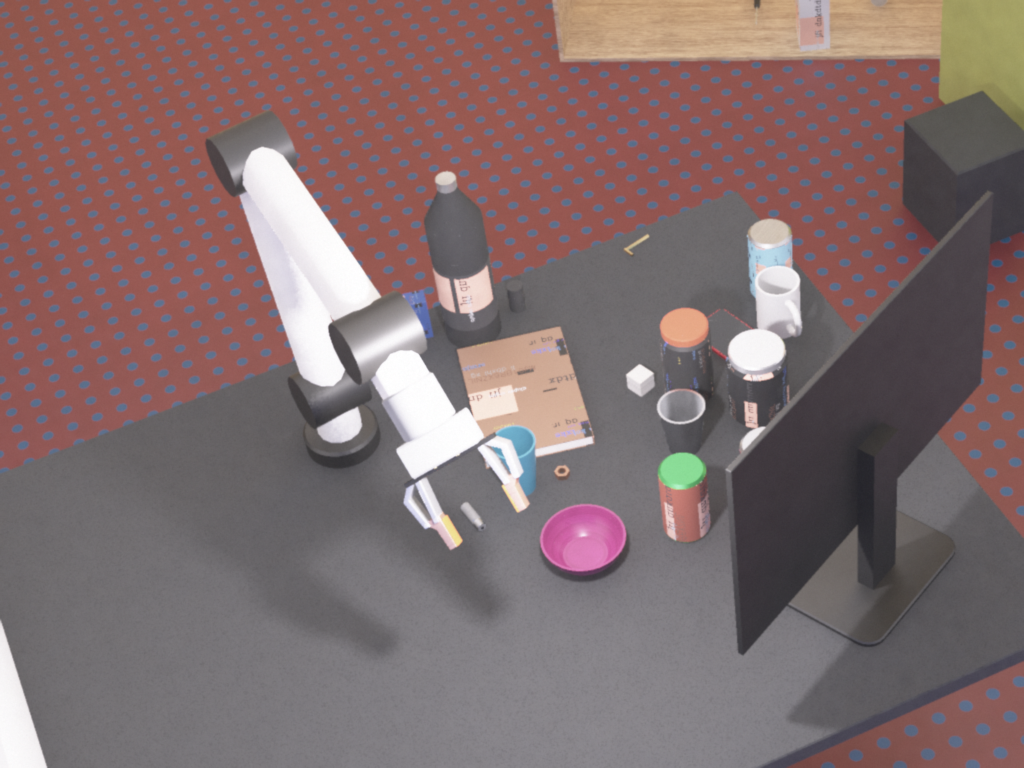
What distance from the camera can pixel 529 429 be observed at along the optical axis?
3.00m

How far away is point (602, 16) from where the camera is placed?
4848 mm

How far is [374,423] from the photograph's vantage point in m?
3.02

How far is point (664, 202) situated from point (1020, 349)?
85.0 centimetres

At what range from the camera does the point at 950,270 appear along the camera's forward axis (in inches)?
100.63

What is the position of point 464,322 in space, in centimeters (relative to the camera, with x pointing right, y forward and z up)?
(-7.3, 311.9, 9.5)

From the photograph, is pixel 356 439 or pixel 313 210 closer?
pixel 313 210

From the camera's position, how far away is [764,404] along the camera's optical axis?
293.0 centimetres

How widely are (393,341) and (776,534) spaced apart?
0.52m

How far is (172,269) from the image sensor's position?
14.482ft

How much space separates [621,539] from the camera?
282.4cm

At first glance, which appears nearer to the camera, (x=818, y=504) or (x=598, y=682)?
(x=818, y=504)

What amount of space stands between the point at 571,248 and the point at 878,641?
5.851ft

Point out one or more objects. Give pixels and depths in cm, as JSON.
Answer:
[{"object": "can", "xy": [684, 497], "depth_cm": 276.7}]

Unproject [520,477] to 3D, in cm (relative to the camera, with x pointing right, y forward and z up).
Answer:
(1.2, 289.8, -13.4)

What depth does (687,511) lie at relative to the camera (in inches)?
109.76

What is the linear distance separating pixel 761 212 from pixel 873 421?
5.907 feet
